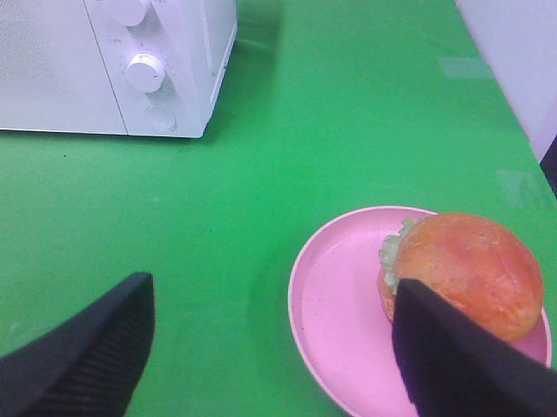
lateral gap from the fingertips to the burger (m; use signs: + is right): 0.13
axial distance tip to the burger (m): 0.15
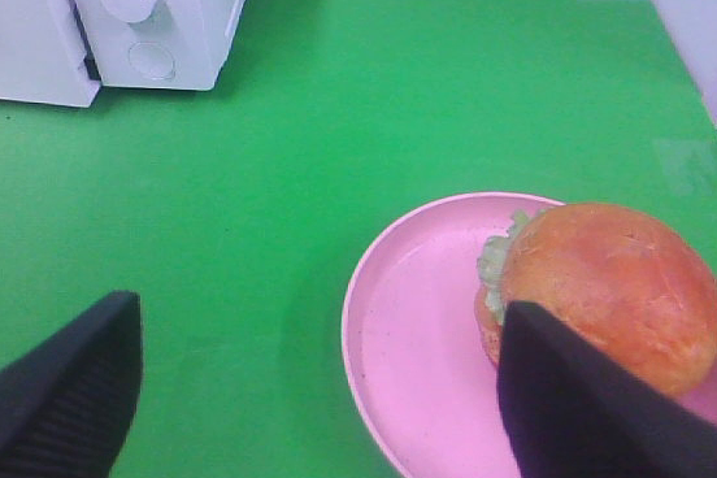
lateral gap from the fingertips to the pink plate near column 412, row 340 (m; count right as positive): 0.05
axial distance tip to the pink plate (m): 0.22
